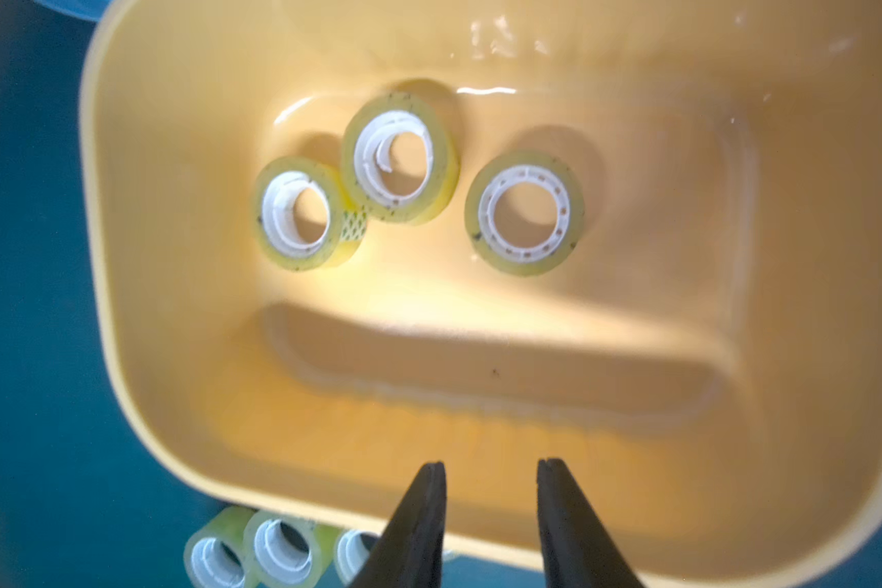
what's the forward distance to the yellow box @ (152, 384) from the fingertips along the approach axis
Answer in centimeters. 3.5 cm
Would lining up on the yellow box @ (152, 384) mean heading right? No
